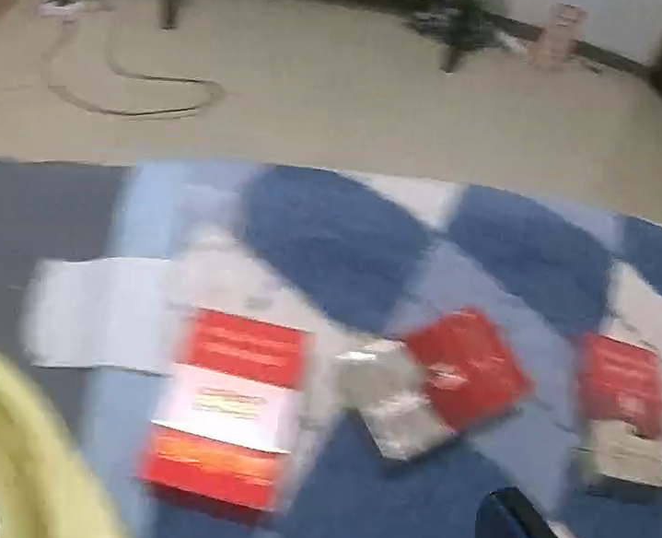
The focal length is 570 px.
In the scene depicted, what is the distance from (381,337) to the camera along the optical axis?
29.9 centimetres

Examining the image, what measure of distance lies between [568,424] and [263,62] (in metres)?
1.384

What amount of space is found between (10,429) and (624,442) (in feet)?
0.972

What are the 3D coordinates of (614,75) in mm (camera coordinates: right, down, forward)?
(1230, -836, 2098)

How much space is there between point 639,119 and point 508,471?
2.050 meters

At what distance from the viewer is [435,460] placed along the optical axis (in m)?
0.261

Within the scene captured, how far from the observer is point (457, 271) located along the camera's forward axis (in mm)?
340

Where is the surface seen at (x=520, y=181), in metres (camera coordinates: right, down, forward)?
(0.478, -0.222, 1.353)

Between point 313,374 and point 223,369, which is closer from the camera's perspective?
point 223,369

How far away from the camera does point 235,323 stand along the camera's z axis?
262 mm

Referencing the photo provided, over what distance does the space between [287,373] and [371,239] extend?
12.0cm

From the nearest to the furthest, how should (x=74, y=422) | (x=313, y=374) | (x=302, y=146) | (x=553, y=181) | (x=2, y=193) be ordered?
(x=74, y=422)
(x=313, y=374)
(x=2, y=193)
(x=302, y=146)
(x=553, y=181)

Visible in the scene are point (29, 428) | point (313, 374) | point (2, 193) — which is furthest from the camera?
point (2, 193)

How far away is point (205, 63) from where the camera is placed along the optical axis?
4.641 ft

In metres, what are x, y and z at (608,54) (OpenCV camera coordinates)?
(1.225, -0.935, 2.117)

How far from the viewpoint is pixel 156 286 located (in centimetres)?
29.1

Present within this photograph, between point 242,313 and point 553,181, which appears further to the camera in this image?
point 553,181

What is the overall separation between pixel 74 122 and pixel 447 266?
109.0cm

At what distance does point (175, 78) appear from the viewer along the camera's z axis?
1.343 metres

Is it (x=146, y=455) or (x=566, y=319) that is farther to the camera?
(x=566, y=319)

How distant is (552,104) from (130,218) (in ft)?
5.637

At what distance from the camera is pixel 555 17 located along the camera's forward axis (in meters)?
1.762

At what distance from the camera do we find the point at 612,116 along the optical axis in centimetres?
179.8
